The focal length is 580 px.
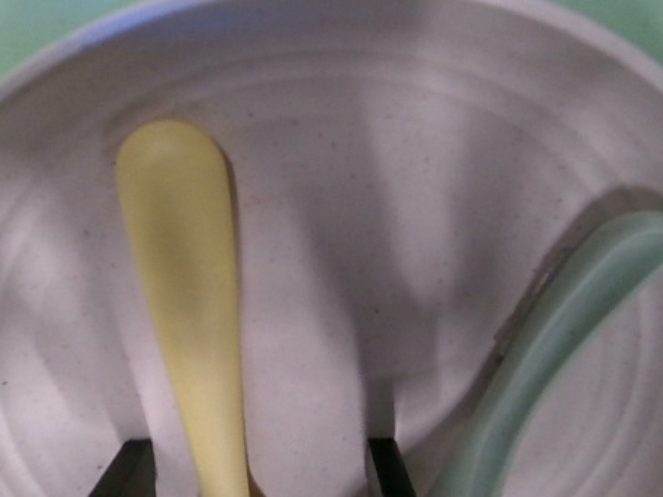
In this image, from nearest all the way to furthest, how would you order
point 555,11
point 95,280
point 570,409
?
point 555,11, point 95,280, point 570,409

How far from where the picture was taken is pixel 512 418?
144mm

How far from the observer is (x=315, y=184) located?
12.5 cm

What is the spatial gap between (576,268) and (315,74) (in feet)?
0.236

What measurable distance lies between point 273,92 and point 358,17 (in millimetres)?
22

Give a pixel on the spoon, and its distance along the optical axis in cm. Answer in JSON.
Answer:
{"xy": [566, 325], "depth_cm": 13.5}

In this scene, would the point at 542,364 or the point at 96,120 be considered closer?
the point at 96,120

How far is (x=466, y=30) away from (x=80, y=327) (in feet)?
0.349

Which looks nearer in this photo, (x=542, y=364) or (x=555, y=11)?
(x=555, y=11)

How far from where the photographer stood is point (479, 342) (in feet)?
0.471

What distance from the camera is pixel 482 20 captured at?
104mm

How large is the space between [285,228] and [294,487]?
7.6 cm

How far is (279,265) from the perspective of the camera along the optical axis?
133 millimetres

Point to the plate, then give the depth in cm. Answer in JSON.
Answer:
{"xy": [416, 159], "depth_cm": 12.6}

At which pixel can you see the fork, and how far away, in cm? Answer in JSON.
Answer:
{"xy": [192, 297], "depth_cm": 12.1}

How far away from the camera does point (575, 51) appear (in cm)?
11.2

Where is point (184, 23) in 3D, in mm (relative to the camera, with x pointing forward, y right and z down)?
(100, -26, -39)

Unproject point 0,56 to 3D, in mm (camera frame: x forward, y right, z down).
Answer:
(112, -66, -38)

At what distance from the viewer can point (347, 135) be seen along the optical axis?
121mm

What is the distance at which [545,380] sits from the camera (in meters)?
0.141
